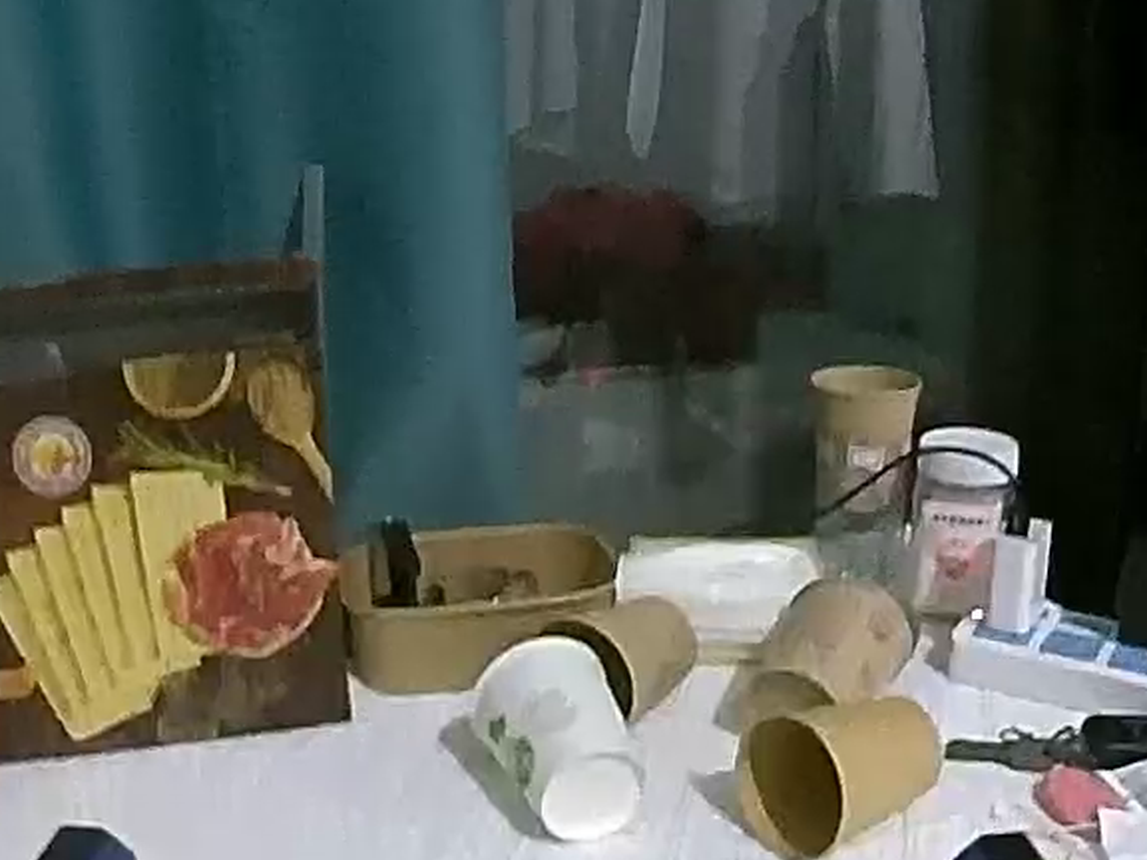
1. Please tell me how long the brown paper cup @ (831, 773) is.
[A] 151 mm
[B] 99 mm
[B] 99 mm
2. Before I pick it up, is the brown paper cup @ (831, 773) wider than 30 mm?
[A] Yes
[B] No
[A] Yes
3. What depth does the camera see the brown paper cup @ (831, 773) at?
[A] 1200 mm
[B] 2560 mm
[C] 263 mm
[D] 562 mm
[D] 562 mm
